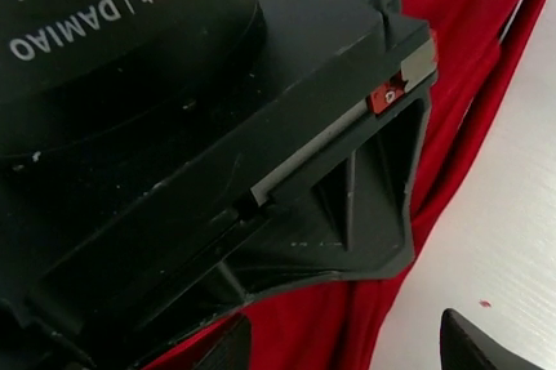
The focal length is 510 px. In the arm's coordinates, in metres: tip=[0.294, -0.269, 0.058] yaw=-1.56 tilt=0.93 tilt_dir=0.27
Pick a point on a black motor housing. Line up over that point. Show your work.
Black motor housing: pixel (185, 141)
Going straight down, the gripper lands at: (381, 308)
Gap right in the image ≈ 0.003 m
Gap up in the image ≈ 0.036 m
Image right, in the arm's axes = (cos(yaw), sin(yaw)) = (cos(-1.56), sin(-1.56)) = (0.011, -1.000)
Image up, in the arm's axes = (-sin(yaw), cos(yaw)) = (1.000, 0.011)
Move = gap right × image right + gap up × image up = 0.003 × (0.011, -1.000) + 0.036 × (1.000, 0.011) = (0.036, -0.003) m
New position = tip + move = (0.294, -0.269) + (0.036, -0.003) = (0.330, -0.272) m
Distance to move = √(0.036² + (-0.003)²) = 0.036 m
Lined up already (within 0.02 m)? 0.036 ≥ 0.02, so no
